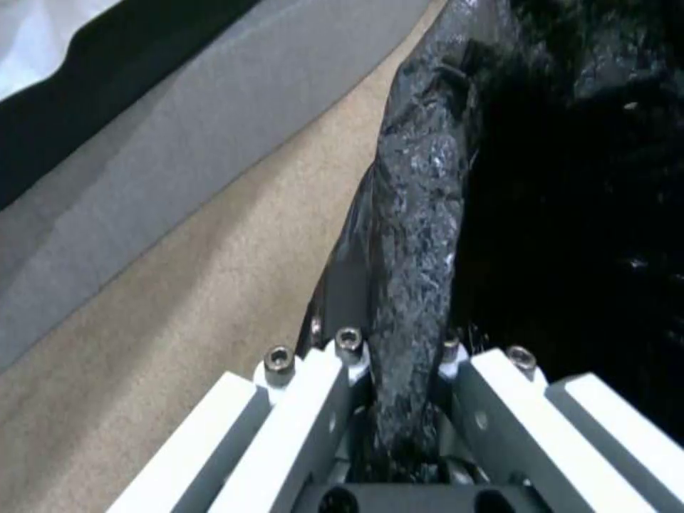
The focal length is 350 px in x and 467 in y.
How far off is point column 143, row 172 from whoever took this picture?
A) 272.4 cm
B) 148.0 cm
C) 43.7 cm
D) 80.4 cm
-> C) 43.7 cm
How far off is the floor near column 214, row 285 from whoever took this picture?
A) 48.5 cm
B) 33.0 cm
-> A) 48.5 cm
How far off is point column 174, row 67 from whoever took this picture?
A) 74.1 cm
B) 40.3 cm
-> B) 40.3 cm
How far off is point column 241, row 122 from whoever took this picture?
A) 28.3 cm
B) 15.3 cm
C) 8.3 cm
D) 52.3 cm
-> D) 52.3 cm
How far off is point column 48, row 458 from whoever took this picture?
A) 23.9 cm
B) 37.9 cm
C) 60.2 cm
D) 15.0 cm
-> B) 37.9 cm
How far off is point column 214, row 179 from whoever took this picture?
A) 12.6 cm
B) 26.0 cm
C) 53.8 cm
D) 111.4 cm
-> C) 53.8 cm
